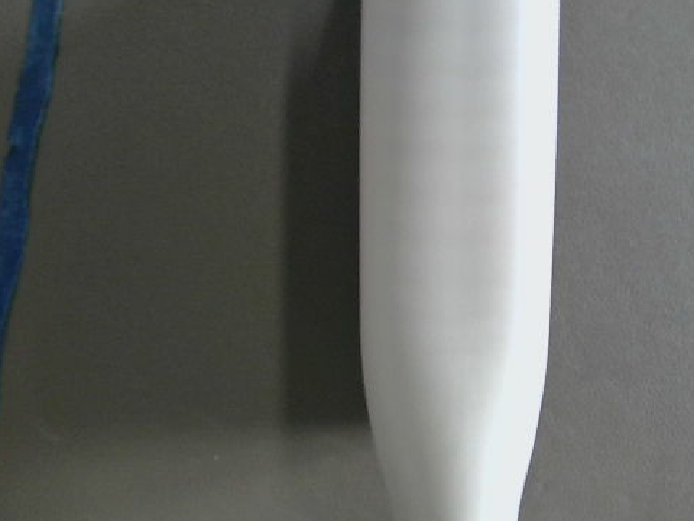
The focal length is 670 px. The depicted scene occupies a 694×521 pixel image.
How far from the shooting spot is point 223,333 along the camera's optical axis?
19.5 centimetres

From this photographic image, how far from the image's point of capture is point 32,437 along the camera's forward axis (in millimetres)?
198

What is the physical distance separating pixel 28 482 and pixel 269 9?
153 millimetres

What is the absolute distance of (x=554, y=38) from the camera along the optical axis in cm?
13.2

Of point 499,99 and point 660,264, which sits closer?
point 499,99

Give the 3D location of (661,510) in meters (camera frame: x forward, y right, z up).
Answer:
(0.189, 0.092, -0.073)

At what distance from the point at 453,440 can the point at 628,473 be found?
0.336 feet

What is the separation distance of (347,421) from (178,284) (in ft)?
0.21

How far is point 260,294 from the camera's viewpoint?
0.20 metres

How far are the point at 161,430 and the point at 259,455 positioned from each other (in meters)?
0.03

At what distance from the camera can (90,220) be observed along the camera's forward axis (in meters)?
0.20

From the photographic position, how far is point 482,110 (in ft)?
0.40

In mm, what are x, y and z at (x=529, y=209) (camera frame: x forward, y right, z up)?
(123, 34, 10)

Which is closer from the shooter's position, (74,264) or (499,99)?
(499,99)

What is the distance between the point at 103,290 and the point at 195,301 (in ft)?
0.09

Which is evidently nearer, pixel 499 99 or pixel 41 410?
pixel 499 99

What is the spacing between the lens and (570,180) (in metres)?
0.19

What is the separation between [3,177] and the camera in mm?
198

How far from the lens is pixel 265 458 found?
0.20m

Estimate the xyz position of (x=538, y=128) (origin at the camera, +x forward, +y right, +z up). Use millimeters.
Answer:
(126, 36, 25)

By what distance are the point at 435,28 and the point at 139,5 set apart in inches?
4.31
